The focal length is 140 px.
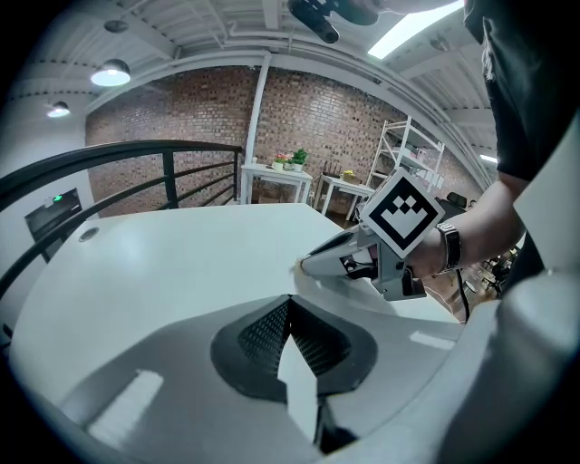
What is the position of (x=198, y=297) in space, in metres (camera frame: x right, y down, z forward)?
(-0.122, 0.087, 0.150)

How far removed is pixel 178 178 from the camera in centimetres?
205.6

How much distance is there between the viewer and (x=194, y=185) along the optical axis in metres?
2.166

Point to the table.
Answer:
(163, 262)

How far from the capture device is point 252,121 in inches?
65.36

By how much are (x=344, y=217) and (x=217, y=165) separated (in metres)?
2.446

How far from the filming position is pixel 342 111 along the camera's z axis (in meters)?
1.735

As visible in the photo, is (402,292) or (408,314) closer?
(402,292)

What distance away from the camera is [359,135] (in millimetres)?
1938

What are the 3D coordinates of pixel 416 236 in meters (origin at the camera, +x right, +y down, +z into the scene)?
(0.123, 0.006, 0.108)

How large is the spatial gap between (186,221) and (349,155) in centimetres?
257.2

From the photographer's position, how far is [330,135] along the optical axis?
76.52 inches

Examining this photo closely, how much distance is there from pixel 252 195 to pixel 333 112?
1953 mm

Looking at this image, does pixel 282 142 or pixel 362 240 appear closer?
pixel 362 240

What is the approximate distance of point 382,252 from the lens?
130 mm

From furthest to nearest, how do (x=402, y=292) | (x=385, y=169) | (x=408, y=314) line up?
(x=385, y=169) > (x=408, y=314) > (x=402, y=292)

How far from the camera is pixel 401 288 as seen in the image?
0.145 meters

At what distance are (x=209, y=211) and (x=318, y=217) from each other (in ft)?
1.123
